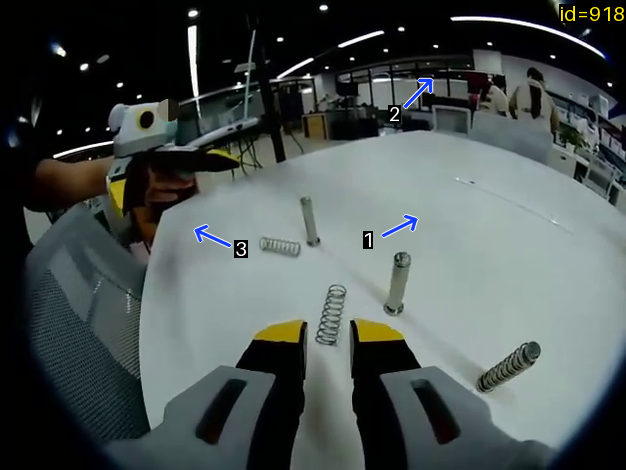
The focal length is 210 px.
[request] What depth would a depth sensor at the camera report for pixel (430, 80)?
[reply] 405.5 cm.
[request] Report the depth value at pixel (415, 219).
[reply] 25.7 cm.
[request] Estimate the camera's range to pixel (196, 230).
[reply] It's 32.5 cm away.
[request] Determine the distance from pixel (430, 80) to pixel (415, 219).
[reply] Somewhere around 633.7 cm.
